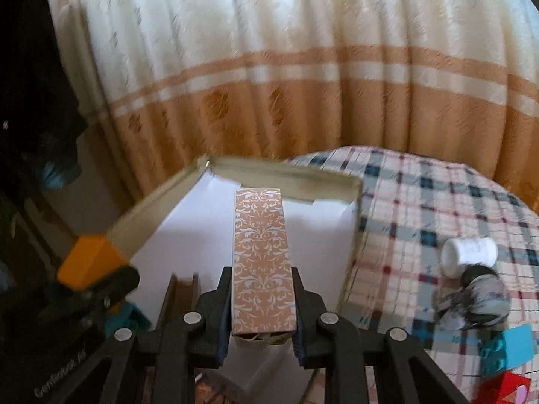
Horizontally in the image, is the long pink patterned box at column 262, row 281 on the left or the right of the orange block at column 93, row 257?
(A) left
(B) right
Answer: B
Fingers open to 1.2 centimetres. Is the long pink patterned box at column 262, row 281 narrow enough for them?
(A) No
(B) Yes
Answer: A
